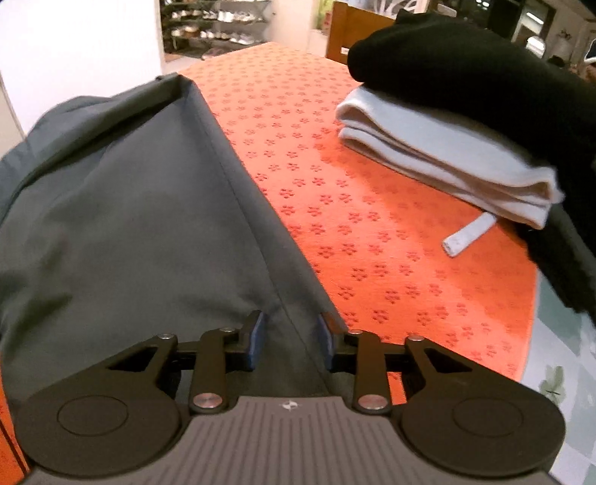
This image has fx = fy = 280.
**From the camera's viewpoint, is the orange tablecloth at pixel <375, 232> closer in than the spot at pixel <417, 295>? (yes/no)**
no

**Is the spot at pixel <176, 182> or is the spot at pixel <381, 432> the farther one from the camera?**
the spot at pixel <176, 182>

**Please report the distance between the lens and the spot at pixel <349, 341>. Use inches.**
~3.7 inches

**Estimate the camera's range to the spot at pixel <98, 128>. Use inches.**
~8.5 inches

**depth of the spot at pixel <361, 160>
Use inches.**
~10.8 inches

**What's the straight distance from the orange tablecloth at pixel <375, 232> over to the spot at pixel <361, 160> in inches?**
~3.6 inches

